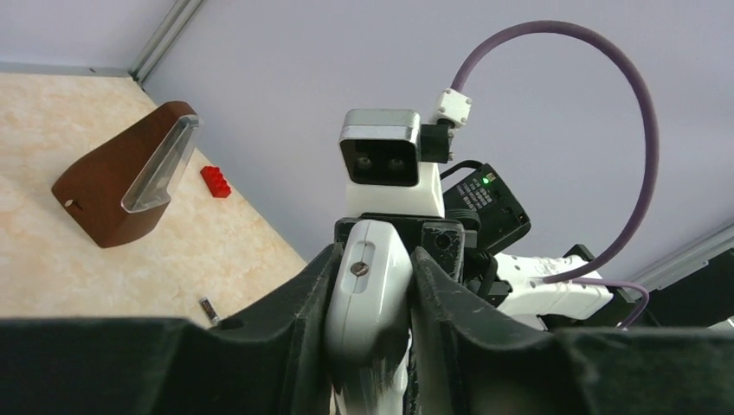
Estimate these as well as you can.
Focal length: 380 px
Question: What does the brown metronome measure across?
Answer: Probably around 113 mm.

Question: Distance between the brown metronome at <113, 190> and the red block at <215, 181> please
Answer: Looks like 261 mm.

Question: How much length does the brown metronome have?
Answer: 190 mm or so.

